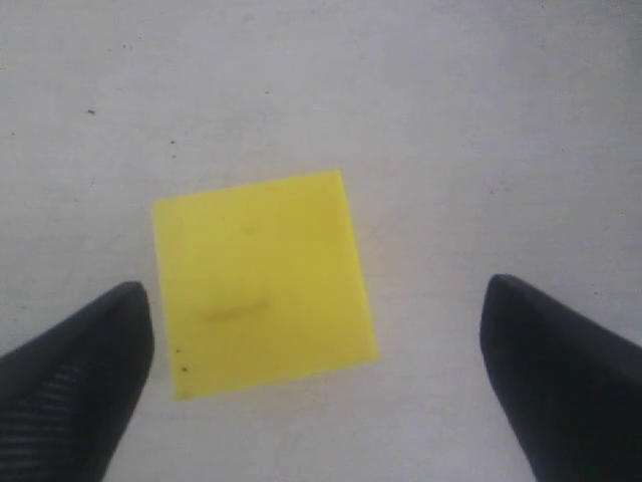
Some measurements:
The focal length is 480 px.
With the gripper as reference, the yellow cube at (262, 282) sits to the left.
The range from the camera to the yellow cube at (262, 282) is six inches.
